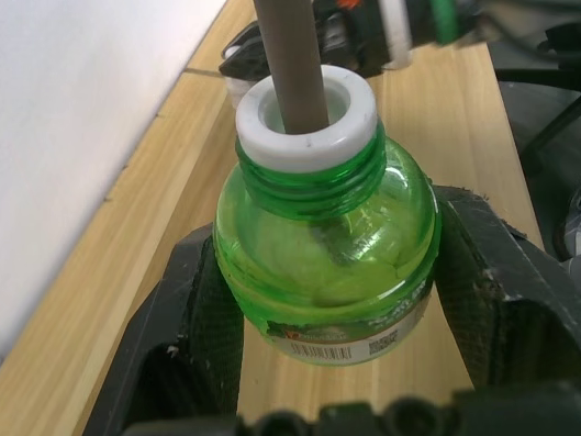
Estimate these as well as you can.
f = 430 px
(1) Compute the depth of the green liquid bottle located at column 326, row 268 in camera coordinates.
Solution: I'd say 7.1 centimeters.
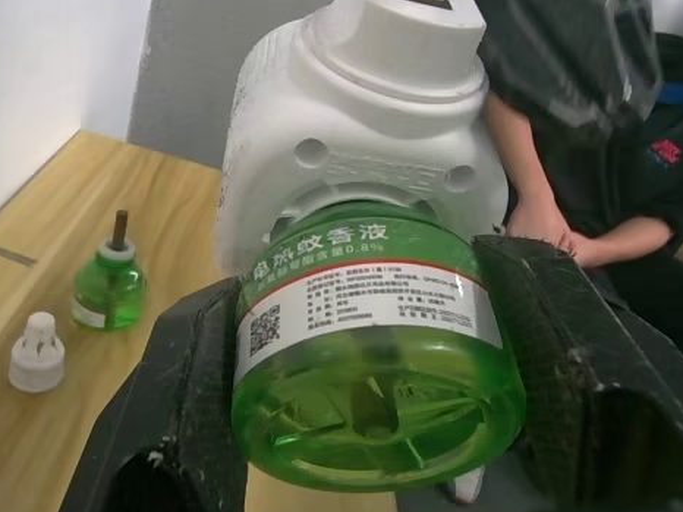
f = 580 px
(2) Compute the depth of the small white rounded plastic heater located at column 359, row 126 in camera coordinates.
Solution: I'd say 9.3 centimeters.
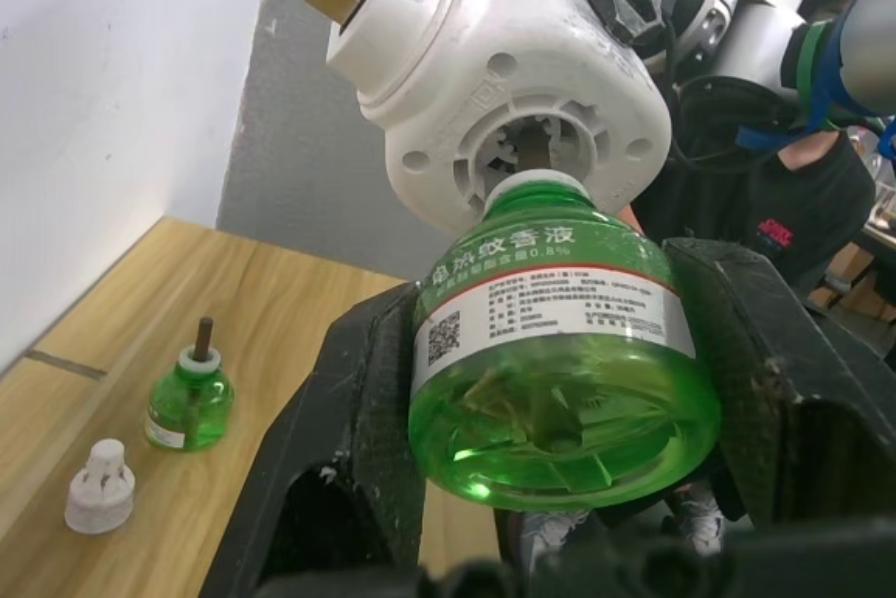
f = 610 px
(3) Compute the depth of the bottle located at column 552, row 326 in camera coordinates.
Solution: I'd say 7.2 centimeters.
